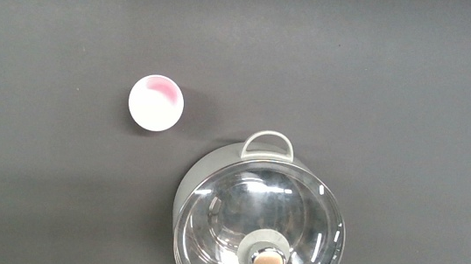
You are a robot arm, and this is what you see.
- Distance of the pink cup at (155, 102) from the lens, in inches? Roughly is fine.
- I'd say 20 inches.
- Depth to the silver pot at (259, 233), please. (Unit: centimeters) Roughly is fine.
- Roughly 43 centimeters from the viewpoint.
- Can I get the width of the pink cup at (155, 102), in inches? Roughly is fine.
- 3 inches wide.
